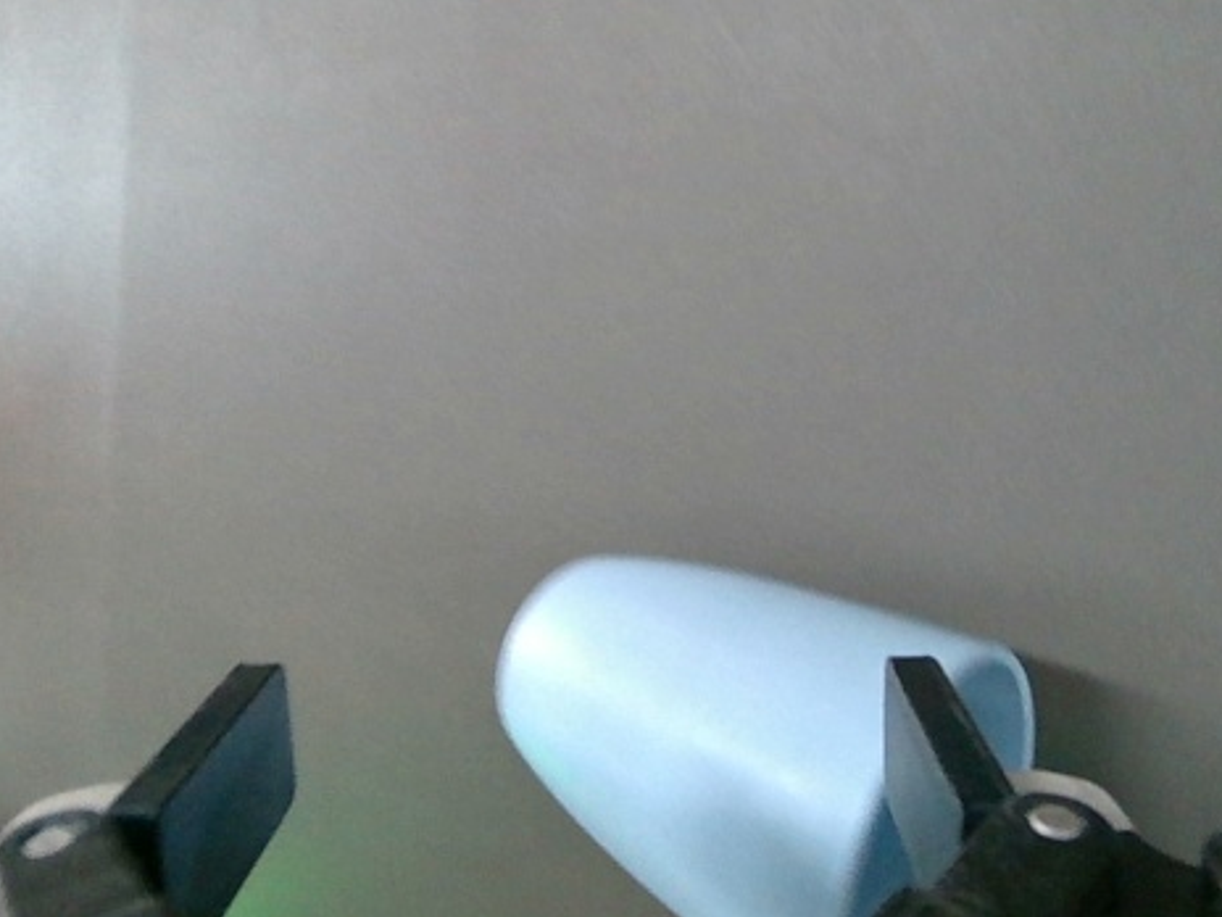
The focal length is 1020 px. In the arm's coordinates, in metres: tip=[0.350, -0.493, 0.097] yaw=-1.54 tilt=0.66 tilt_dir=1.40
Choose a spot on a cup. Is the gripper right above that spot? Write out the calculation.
Cup: pixel (701, 752)
Going straight down, the gripper lands at: (724, 670)
Offset right in the picture ≈ 0.002 m
Offset up in the picture ≈ -0.012 m
Picture right, in the arm's axes = (cos(yaw), sin(yaw)) = (cos(-1.54), sin(-1.54)) = (0.031, -1.000)
Picture up, in the arm's axes = (-sin(yaw), cos(yaw)) = (1.000, 0.031)
Move = offset right · picture right + offset up · picture up = 0.002 · (0.031, -1.000) + (-0.012) · (1.000, 0.031) = (-0.012, -0.002) m
Goal = tip + move = (0.350, -0.493) + (-0.012, -0.002) = (0.338, -0.495) m
Length of the move = √((-0.012)² + (-0.002)²) = 0.012 m
Lined up (within 0.02 m)? 0.012 < 0.02, so yes
